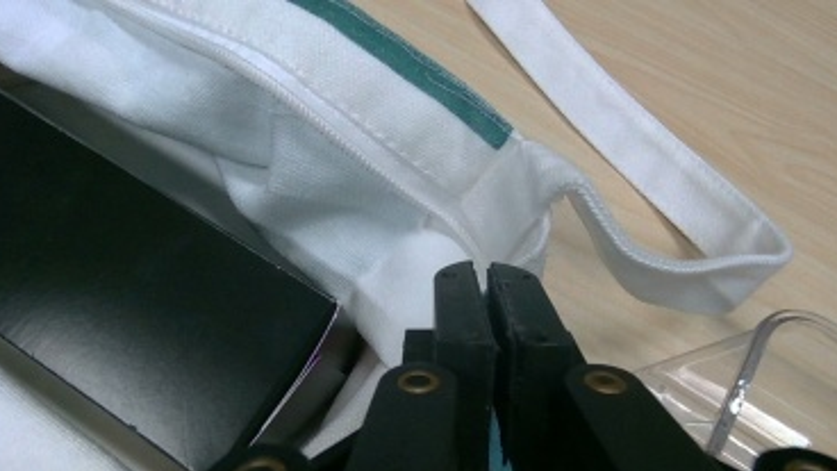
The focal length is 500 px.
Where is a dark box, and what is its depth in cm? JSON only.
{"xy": [178, 328], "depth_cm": 11.7}
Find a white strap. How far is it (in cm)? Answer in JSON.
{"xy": [742, 244], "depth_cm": 18.6}
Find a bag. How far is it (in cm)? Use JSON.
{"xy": [380, 176], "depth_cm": 12.6}
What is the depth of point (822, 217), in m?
0.20
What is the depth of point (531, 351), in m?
0.07
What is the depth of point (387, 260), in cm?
13.9
